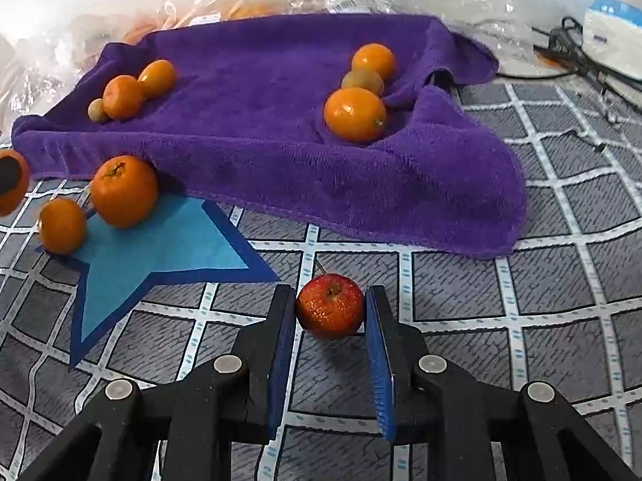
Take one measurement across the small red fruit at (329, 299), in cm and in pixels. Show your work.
Actual size ~ 2.1 cm
Edge pixels: (329, 273), (329, 338)
Size in the image = 338 - 273 = 65 px
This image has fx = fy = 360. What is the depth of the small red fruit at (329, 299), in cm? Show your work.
Depth = focal length * actual size / size in the image = 360 * 2.1 / 65 = 11.6 cm
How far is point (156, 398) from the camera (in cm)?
6.7
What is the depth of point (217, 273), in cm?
16.0
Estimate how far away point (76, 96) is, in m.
0.28
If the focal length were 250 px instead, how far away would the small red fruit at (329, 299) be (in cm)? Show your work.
Depth = focal length * actual size / size in the image = 250 * 2.1 / 65 = 8.1 cm
